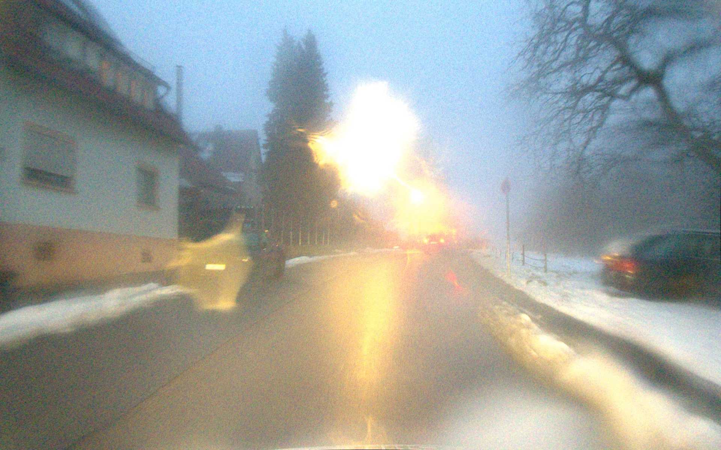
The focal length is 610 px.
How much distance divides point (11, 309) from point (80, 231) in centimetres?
721

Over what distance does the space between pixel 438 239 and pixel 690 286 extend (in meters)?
36.4

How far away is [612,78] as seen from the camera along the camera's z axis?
1392cm

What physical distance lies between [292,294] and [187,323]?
428cm

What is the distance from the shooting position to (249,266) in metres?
16.2

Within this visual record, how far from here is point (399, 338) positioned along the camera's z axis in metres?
8.23

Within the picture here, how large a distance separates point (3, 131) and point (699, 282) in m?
14.2

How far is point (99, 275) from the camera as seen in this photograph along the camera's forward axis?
1673 centimetres

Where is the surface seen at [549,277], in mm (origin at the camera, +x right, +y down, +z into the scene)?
(4654, 1361, 15411)

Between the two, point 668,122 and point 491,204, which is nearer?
point 668,122

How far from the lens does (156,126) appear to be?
1930cm

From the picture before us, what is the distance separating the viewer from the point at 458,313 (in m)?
10.7

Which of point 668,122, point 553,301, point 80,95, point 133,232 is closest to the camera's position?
point 553,301

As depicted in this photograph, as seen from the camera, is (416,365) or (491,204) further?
(491,204)

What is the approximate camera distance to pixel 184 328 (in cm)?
908

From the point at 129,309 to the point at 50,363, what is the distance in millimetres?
4161

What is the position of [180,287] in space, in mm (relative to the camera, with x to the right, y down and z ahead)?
(-4380, 1474, 14269)

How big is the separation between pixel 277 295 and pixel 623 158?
31.7 feet

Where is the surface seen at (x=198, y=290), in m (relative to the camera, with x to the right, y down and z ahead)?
(-3.95, 1.56, 14.28)

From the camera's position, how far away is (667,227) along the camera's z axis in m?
10.9

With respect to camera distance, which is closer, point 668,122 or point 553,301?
point 553,301

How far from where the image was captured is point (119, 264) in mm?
17698

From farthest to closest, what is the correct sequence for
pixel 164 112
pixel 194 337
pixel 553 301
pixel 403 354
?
pixel 164 112, pixel 553 301, pixel 194 337, pixel 403 354
